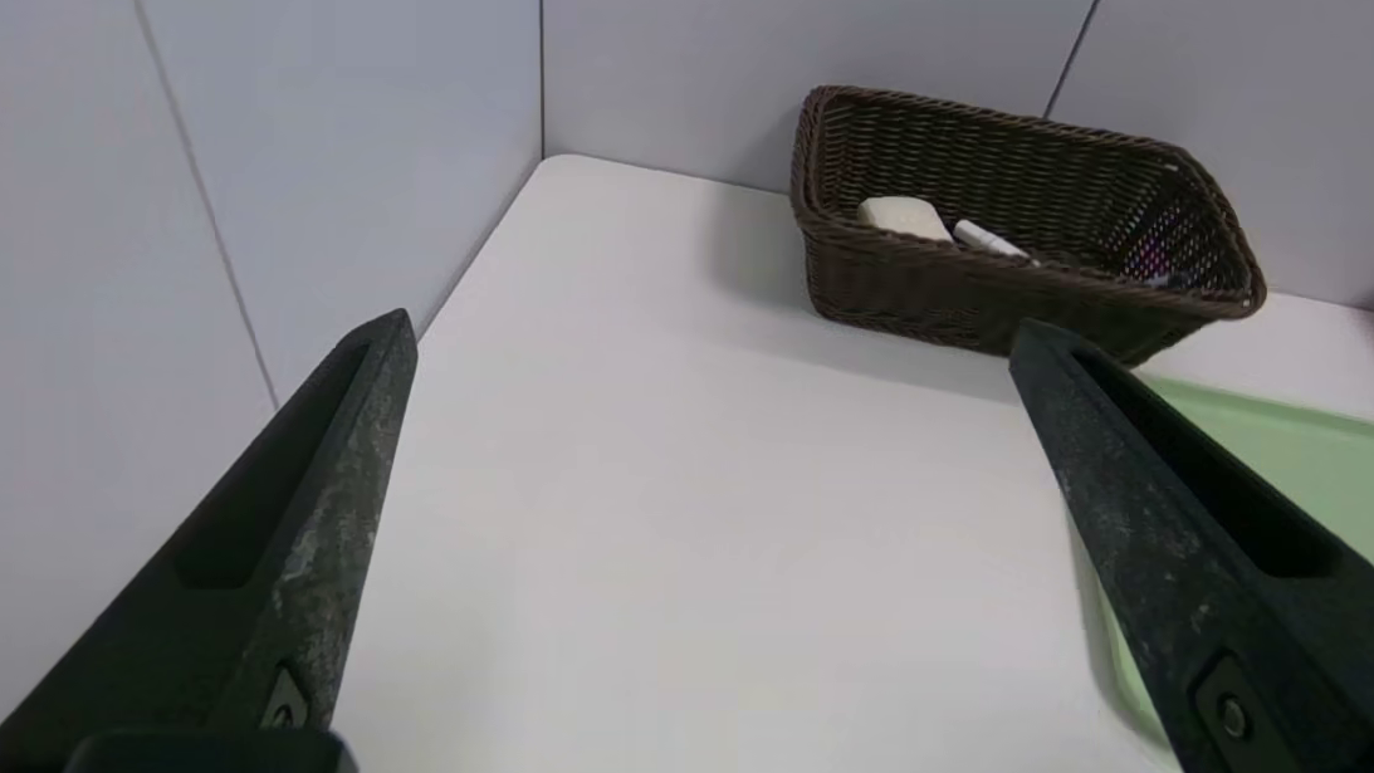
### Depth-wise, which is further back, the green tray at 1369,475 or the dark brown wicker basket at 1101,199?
dark brown wicker basket

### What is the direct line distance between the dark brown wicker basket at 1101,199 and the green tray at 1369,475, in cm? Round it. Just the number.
25

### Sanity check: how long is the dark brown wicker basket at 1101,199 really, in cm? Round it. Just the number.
29

